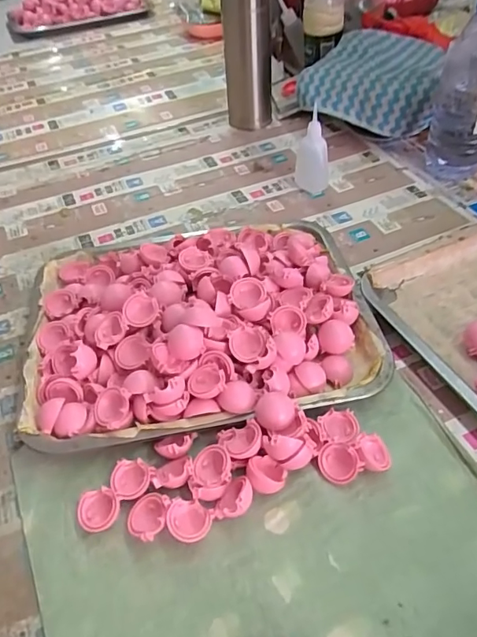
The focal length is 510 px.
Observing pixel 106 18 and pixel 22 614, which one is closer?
pixel 22 614

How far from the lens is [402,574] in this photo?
12.64 inches

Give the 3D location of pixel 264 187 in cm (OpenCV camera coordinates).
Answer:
(3.2, -16.5, 64.8)

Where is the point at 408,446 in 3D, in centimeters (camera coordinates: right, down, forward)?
(12.8, 9.7, 38.4)

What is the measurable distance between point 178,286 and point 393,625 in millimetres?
299

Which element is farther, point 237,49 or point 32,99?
point 32,99

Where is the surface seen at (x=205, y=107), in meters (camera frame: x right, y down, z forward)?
(-0.053, -0.333, 0.820)

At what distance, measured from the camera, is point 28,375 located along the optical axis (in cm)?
42.4

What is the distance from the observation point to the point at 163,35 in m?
1.109

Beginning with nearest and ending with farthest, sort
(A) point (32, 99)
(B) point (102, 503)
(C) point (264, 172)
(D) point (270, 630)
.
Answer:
(D) point (270, 630)
(B) point (102, 503)
(C) point (264, 172)
(A) point (32, 99)

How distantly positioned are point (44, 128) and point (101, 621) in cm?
71.0

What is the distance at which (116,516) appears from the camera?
1.141 ft

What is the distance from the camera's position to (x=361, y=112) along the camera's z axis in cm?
65.2

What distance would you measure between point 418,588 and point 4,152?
743mm

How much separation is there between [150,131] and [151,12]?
24.03 inches

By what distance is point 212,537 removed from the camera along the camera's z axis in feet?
1.126

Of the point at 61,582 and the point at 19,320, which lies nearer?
the point at 61,582

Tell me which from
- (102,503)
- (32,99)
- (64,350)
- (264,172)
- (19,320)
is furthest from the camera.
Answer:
(32,99)

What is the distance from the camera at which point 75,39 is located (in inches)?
43.51

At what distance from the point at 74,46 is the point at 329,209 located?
780 millimetres

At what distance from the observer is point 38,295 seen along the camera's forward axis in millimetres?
493

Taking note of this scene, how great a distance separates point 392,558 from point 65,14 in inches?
50.84

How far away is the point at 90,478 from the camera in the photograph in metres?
0.376
